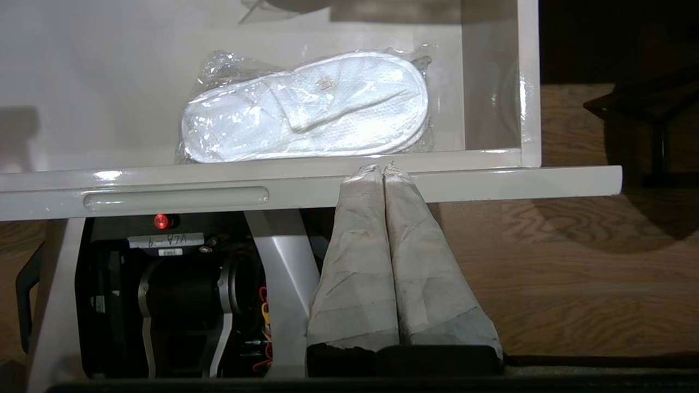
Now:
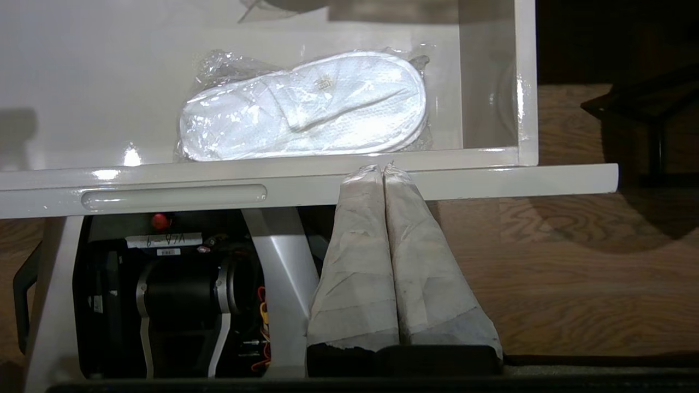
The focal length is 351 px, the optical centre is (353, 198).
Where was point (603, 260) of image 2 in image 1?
[606, 260]
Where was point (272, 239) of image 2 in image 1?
[273, 239]
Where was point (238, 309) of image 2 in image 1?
[240, 309]
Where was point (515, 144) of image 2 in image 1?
[518, 145]
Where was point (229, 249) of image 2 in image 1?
[231, 249]
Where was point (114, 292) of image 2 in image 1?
[116, 292]
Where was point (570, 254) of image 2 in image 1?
[573, 254]
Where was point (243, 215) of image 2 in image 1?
[245, 216]
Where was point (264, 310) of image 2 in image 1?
[266, 310]
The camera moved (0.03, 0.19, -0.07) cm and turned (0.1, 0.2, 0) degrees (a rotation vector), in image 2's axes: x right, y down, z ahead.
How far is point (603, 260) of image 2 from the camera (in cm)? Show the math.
In image 1: (606, 260)
Lens distortion: small
With the camera's turn undone = (606, 260) rotated by (-0.1, -0.2, 0) degrees = (604, 260)
Parallax in x = 604 − 603 = 1 px, too small to triangulate
Depth by eye ≈ 79.5 cm
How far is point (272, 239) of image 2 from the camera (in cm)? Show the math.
In image 1: (273, 239)
Lens distortion: small
With the camera's turn undone = (273, 239) rotated by (-0.1, -0.2, 0) degrees = (272, 240)
Parallax in y = 240 − 239 = 1 px, too small to triangulate
Depth by eye ≈ 55.9 cm
